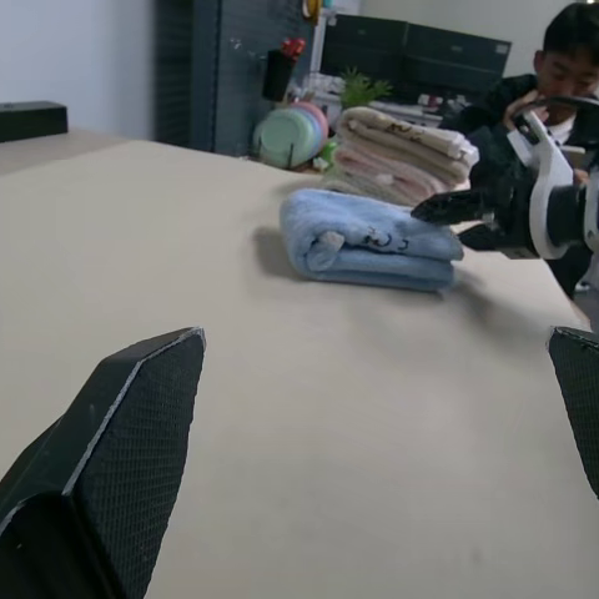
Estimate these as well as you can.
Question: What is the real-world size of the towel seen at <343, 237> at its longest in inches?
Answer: 6.0in

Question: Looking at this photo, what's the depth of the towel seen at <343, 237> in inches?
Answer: 15.7in

